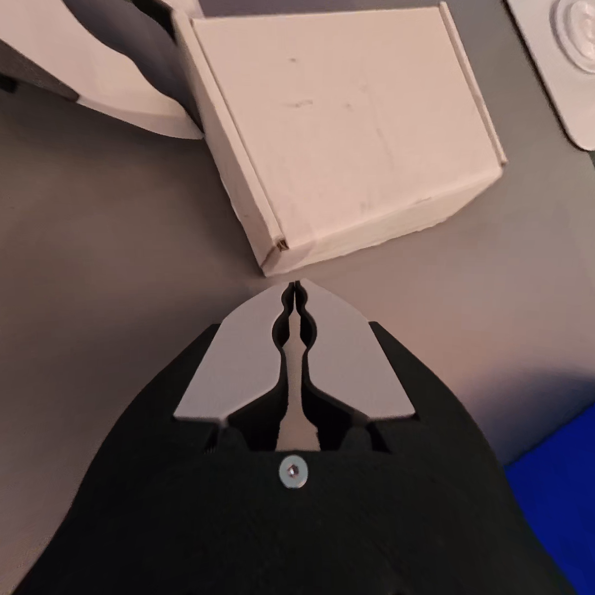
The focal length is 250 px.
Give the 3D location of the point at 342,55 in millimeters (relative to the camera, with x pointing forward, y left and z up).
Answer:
(125, -23, 121)

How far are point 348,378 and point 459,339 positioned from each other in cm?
16.4

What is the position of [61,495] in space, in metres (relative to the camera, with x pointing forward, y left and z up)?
(0.123, 0.116, -0.098)

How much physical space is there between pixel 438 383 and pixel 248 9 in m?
0.260

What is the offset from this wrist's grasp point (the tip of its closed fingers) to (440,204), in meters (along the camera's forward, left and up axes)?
(0.001, -0.085, 0.048)

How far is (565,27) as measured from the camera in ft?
0.842

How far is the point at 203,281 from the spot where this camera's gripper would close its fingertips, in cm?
5.5

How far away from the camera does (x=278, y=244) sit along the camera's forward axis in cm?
11.1

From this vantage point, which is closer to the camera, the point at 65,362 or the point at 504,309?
the point at 65,362

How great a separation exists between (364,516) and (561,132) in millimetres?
388

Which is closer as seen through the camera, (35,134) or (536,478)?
(35,134)

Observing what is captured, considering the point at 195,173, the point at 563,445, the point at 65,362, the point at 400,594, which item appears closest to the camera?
the point at 400,594

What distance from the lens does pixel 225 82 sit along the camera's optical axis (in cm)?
10.9

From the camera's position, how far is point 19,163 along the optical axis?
13.2cm

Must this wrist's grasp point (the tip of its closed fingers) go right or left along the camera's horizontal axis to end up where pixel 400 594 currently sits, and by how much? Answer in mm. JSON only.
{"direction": "right", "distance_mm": 17}

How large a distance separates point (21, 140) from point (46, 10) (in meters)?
0.081

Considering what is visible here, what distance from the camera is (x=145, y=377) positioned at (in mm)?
138

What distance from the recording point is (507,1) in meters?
0.250

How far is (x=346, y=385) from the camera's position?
7.2 cm

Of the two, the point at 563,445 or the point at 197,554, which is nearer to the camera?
the point at 197,554

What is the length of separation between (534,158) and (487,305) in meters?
0.159

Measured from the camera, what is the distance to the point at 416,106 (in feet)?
0.437

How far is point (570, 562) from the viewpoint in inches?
4.87

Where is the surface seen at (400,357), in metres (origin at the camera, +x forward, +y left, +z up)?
(0.082, -0.034, -0.020)

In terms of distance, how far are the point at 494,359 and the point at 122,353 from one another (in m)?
0.263

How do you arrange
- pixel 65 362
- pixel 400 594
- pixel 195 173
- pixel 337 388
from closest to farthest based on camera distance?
pixel 400 594 < pixel 337 388 < pixel 65 362 < pixel 195 173

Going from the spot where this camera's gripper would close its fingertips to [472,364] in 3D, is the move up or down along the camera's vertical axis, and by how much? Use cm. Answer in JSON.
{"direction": "down", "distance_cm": 5.9}
